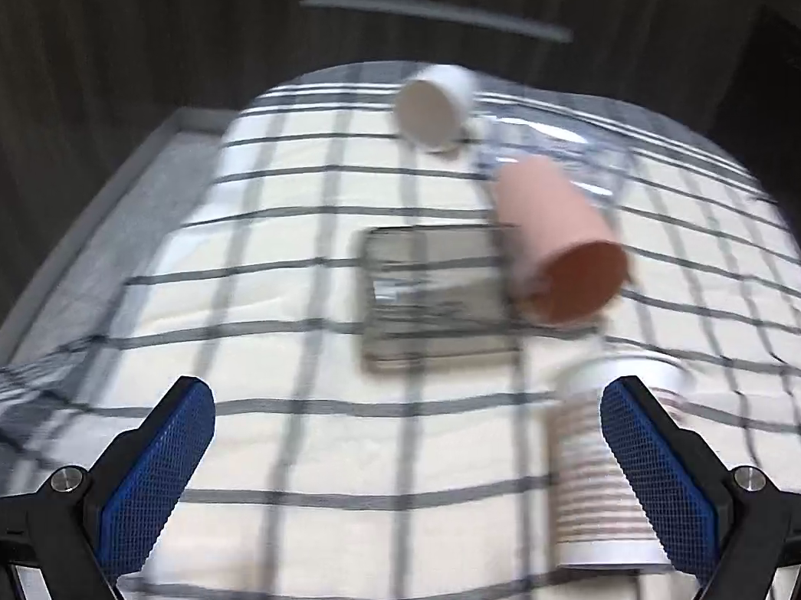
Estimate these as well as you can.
Q: Sweeping sideways from the photo's centre, which direction gets you to the edge without ever passing the striped paper cup at x=598, y=486, right or left?
A: Left
Q: Because of the pink cup at x=559, y=240, which side of the frame is the safe lane, right or left?
A: Left
Q: Suppose a bug flipped the camera feed horizontally. Would the white cup at x=433, y=106 then show up to the right or left of the pink cup at x=559, y=240?
A: Right
Q: Would the camera flash's light be weaker by the time it reached the white cup at x=433, y=106 than at the pink cup at x=559, y=240?
A: Yes
Q: Suppose a haze effect is added that grows stronger toward the bottom of the picture; which of the striped paper cup at x=598, y=486 or the pink cup at x=559, y=240 looks hazier?
A: The striped paper cup
Q: If a robot sorting these two by position mixed up its rule and ordered them right-to-left instead of left-to-right, which comes first, the white cup at x=433, y=106 or the striped paper cup at x=598, y=486?
A: The striped paper cup
